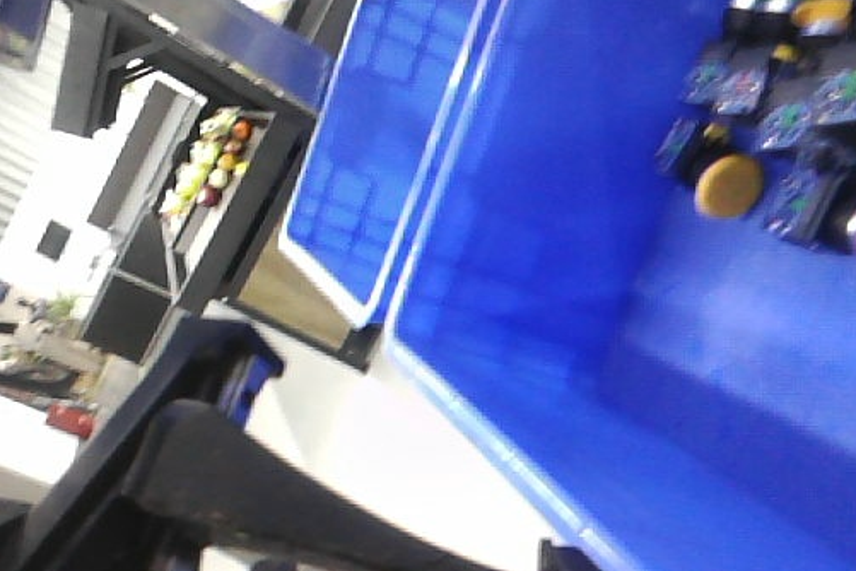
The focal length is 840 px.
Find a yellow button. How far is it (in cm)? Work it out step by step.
Position in the image: (728, 187)
Edges: (696, 186), (762, 186)
Apparent size = 762 - 696 = 66 px
Physical size ≈ 3.8 cm
Depth = focal length · physical size / apparent size = 840 · 3.8 / 66 = 48.4 cm
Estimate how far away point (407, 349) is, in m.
0.516
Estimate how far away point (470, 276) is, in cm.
55.2
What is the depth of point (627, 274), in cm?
58.4
